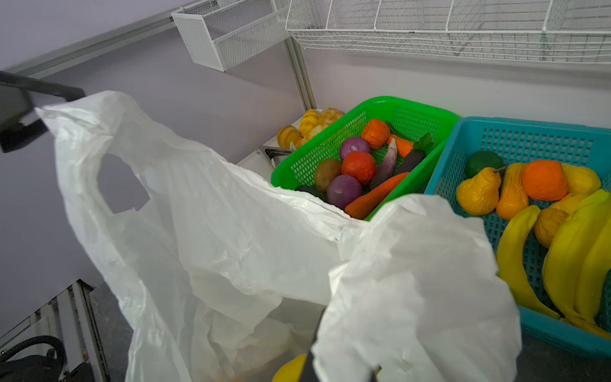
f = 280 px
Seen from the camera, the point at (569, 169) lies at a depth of 41.4 cm.
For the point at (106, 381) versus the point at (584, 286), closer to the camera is the point at (584, 286).
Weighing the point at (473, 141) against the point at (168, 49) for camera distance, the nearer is the point at (473, 141).
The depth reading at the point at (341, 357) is 7.2 cm.
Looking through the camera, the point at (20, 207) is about 58.4 cm away.
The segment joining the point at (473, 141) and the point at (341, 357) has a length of 57.1 cm.
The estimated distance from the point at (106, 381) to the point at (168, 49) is 59.1 cm.
